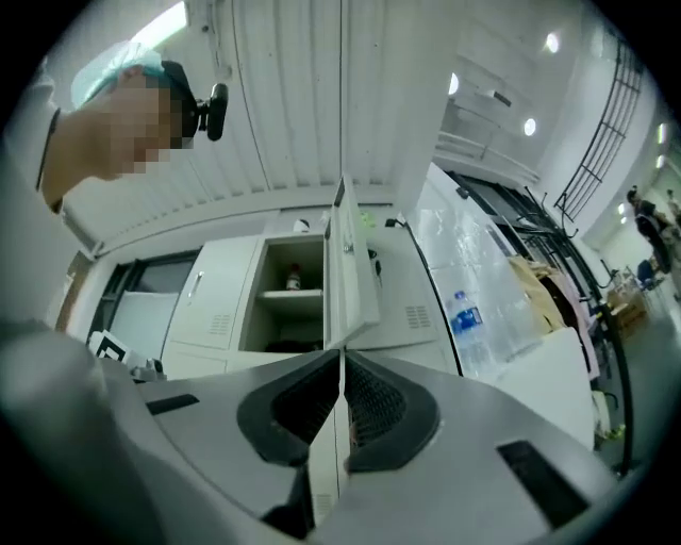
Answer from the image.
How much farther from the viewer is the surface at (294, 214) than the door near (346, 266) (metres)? 1.07 m.
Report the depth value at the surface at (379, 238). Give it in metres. 0.57 m.
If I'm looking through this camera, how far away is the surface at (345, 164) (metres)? 1.30 m.
